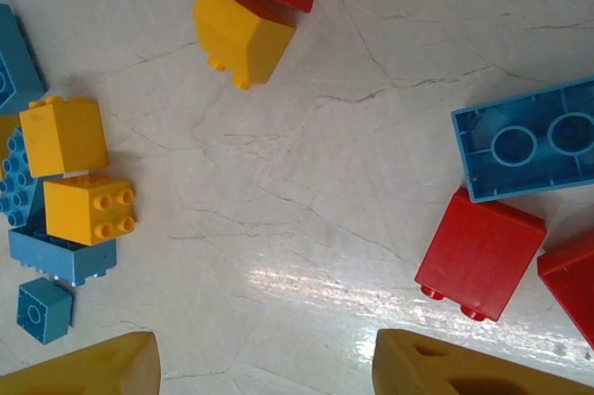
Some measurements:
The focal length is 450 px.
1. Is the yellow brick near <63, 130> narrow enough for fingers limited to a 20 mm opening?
No.
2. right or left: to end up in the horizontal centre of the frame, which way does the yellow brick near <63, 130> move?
right
